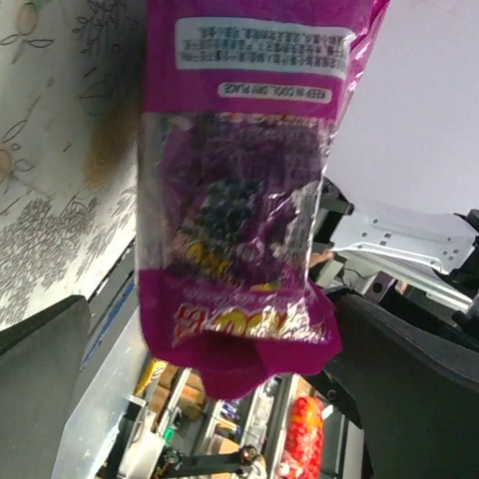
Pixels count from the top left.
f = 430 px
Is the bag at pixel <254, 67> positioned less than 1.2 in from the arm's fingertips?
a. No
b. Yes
a. No
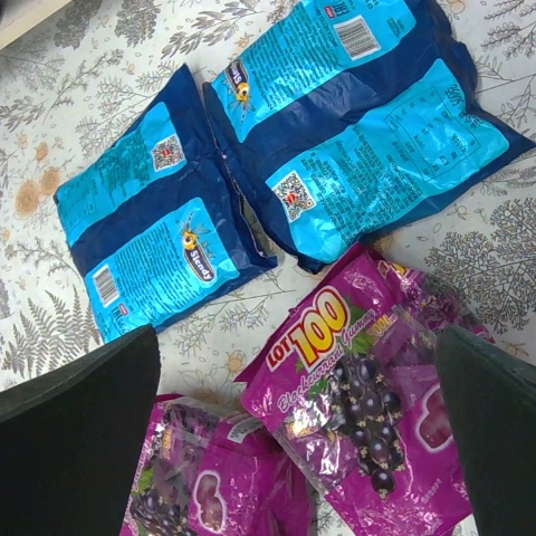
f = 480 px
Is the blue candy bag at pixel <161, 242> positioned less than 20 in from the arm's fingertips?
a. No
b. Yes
b. Yes
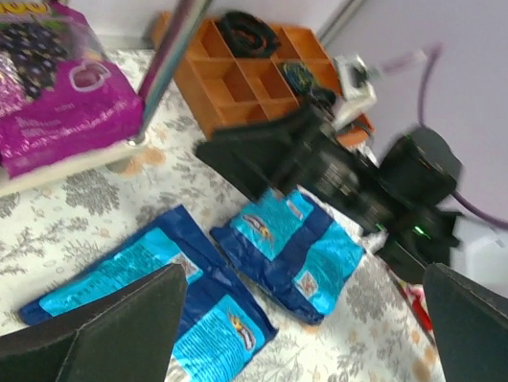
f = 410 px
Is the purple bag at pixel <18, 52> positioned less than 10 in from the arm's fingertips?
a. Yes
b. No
b. No
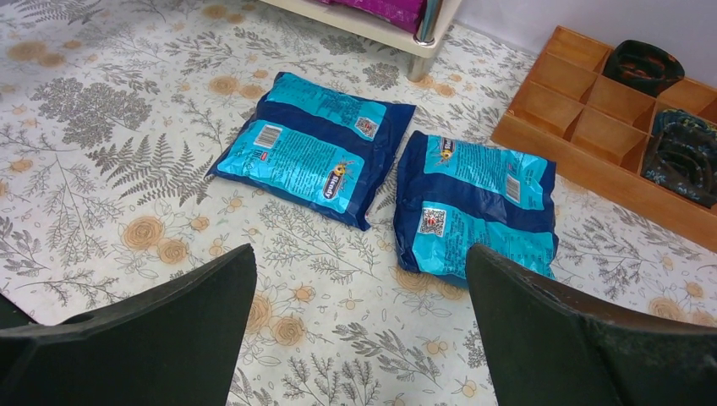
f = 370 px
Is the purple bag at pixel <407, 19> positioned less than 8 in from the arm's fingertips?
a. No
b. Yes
a. No
